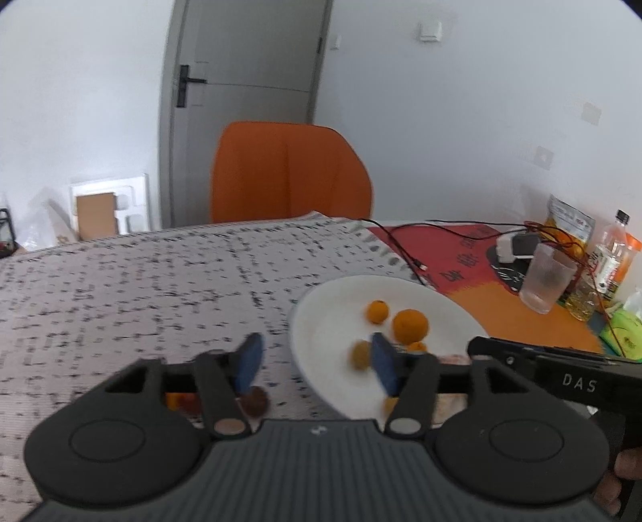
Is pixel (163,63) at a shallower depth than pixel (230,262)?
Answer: no
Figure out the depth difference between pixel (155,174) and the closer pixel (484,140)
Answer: Depth difference is 25.1 inches.
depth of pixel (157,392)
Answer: 2.6 inches from the camera.
